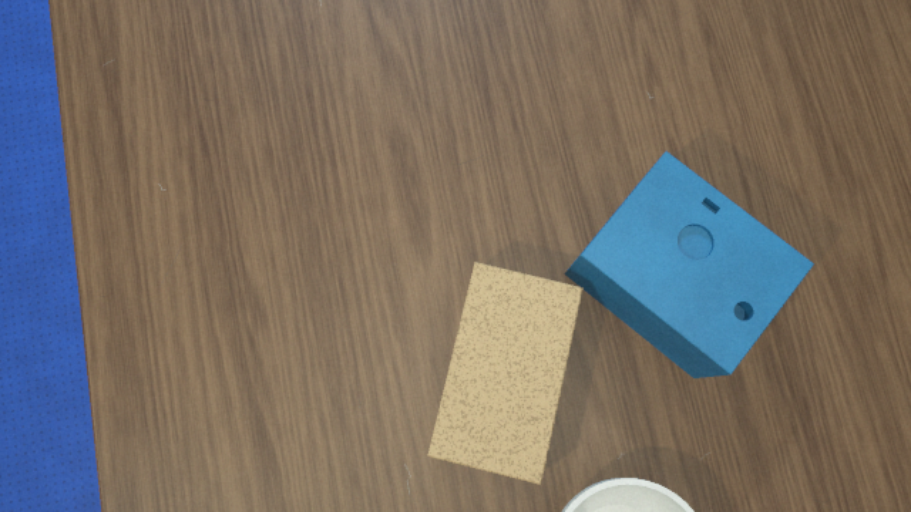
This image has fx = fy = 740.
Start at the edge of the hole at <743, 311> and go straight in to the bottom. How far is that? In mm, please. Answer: roughly 12 mm
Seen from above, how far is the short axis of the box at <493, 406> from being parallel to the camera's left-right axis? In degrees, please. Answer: roughly 12 degrees
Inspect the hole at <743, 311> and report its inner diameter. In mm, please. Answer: roughly 10 mm
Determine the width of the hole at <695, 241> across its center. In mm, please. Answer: roughly 19 mm
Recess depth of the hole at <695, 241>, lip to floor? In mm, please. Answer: roughly 4 mm
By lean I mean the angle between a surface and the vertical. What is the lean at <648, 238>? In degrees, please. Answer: roughly 90 degrees
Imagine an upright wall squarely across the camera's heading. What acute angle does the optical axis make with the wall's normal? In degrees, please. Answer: roughly 79 degrees
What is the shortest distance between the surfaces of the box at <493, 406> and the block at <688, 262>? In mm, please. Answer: roughly 8 mm
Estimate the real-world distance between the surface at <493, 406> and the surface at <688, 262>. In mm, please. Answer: roughly 128 mm
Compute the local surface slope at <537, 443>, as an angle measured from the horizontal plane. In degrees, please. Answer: roughly 0 degrees
